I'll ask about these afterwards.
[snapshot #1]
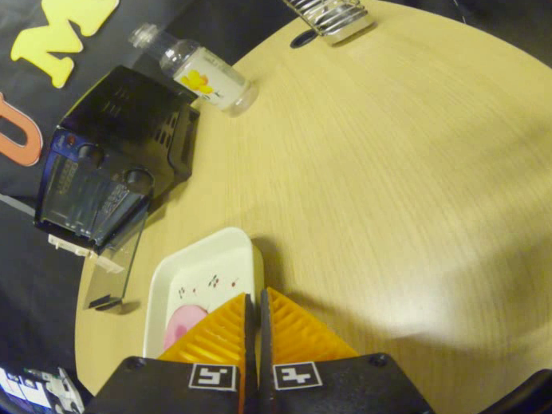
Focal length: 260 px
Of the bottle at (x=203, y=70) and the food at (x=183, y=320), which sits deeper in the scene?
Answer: the bottle
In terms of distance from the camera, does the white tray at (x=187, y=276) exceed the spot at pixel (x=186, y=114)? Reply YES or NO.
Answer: NO
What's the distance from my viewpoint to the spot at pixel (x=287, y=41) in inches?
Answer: 13.8 inches
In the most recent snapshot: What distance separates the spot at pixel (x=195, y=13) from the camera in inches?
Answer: 16.0 inches
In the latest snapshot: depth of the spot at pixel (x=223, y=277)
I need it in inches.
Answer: 7.5 inches
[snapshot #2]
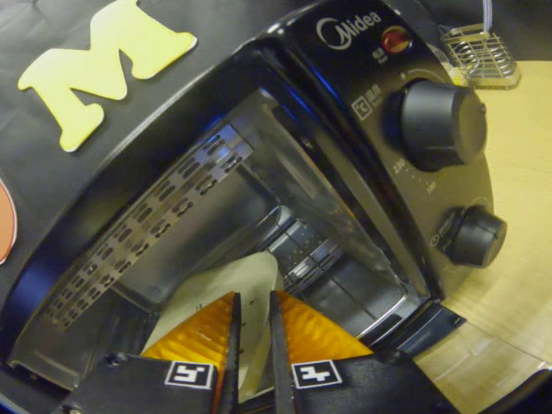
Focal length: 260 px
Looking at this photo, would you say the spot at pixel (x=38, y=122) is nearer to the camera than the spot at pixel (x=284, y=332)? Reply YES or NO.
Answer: NO
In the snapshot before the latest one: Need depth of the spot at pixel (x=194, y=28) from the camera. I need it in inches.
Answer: 17.3 inches
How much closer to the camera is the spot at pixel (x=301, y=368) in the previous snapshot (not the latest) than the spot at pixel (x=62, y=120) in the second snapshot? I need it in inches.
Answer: 11.3 inches
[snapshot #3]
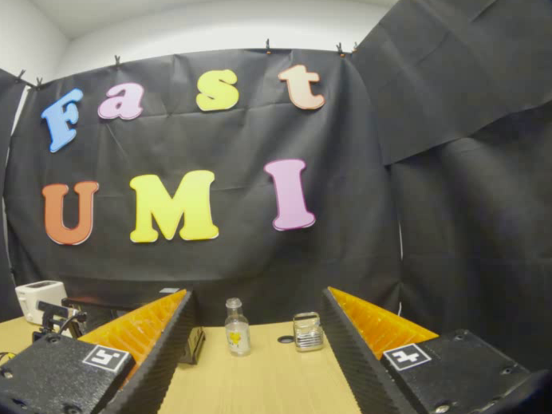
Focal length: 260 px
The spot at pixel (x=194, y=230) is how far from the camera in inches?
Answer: 37.3 inches
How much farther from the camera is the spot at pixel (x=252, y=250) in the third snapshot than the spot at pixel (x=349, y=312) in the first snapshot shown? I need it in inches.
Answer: 32.1 inches
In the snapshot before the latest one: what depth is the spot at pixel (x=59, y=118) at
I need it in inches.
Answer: 13.8 inches
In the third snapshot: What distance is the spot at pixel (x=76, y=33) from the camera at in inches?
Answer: 56.3 inches
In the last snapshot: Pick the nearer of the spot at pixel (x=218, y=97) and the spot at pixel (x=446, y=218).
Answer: the spot at pixel (x=446, y=218)
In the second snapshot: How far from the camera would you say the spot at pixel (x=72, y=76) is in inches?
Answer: 13.3 inches
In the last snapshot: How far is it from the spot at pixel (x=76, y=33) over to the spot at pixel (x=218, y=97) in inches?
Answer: 94.3 inches
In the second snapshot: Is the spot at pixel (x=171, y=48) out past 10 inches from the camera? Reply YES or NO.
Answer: YES
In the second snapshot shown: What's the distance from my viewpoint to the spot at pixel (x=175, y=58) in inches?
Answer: 15.6 inches
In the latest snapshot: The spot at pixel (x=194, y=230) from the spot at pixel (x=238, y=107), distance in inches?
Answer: 25.0 inches
